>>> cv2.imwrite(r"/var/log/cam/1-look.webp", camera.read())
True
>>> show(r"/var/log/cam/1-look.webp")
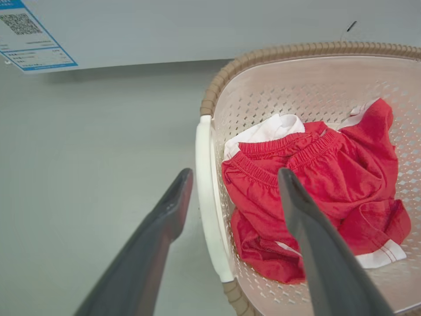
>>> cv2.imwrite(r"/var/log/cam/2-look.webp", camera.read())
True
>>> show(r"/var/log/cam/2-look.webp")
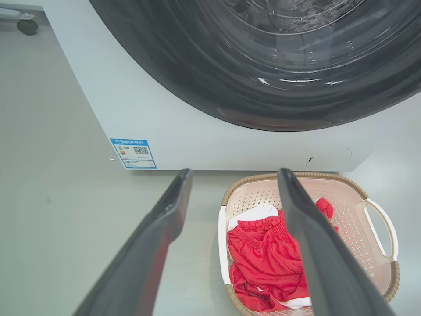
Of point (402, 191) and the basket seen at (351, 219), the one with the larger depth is point (402, 191).
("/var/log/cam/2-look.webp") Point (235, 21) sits eleven inches from the camera.
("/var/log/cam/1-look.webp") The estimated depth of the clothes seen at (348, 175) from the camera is nine inches.
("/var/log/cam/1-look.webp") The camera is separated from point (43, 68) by twelve inches.
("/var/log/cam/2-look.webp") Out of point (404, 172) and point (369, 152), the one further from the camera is point (404, 172).
